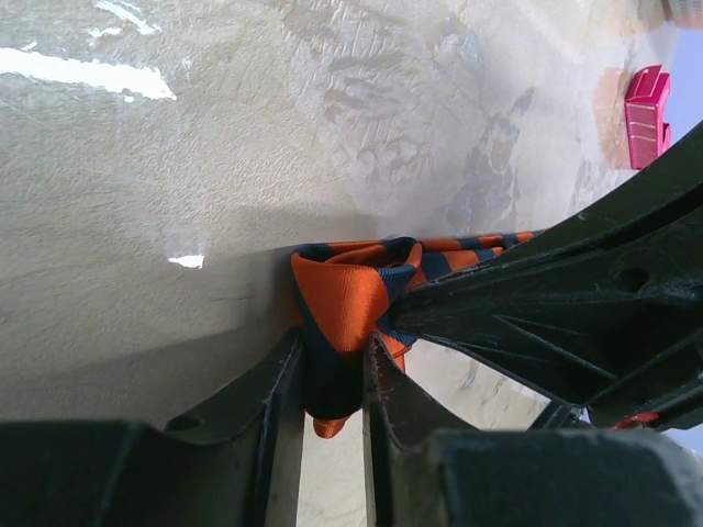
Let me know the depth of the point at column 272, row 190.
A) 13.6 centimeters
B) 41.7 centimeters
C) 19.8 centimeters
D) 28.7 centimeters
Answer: A
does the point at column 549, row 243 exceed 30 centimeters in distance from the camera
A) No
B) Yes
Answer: A
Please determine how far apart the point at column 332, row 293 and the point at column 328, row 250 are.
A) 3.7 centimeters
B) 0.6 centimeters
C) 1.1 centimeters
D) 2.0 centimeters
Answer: A
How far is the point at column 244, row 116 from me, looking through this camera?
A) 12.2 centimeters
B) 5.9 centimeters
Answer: A
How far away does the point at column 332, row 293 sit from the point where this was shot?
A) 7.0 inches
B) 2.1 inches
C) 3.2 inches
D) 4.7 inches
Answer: D
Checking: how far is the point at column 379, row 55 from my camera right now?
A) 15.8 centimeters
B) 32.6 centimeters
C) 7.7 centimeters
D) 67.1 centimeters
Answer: A
